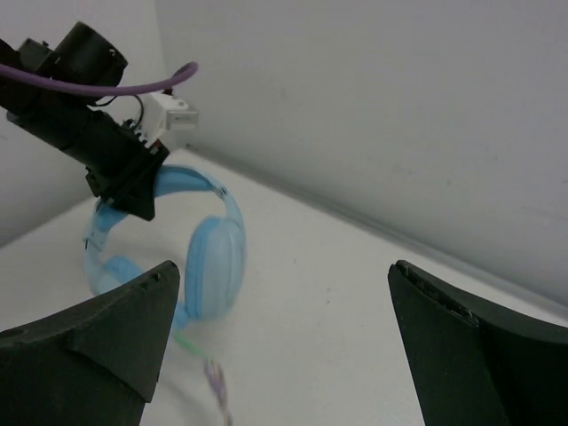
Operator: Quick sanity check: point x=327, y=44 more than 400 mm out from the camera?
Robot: yes
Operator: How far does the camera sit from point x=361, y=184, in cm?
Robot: 78 cm
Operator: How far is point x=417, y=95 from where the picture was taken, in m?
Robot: 0.61 m
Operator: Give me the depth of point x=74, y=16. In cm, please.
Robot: 68 cm
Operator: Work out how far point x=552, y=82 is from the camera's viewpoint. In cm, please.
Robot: 50 cm
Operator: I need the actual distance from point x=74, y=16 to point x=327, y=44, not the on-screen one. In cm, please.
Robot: 50 cm
